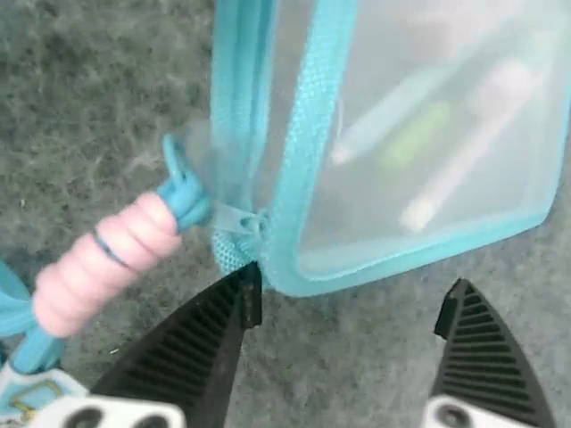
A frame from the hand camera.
the point at (112, 350) range from camera: 0.149m
the point at (408, 91) distance to camera: 0.203m
the point at (414, 127) depth estimate: 0.205m
the point at (470, 48) camera depth: 0.216m
point-to-point distance the point at (408, 91)–the point at (112, 350): 0.176m
straight-line distance the point at (393, 147) to the point at (431, 90): 0.040m
lens-to-point at (393, 147) distance: 0.200m
the point at (431, 90) distance from lens: 0.210m
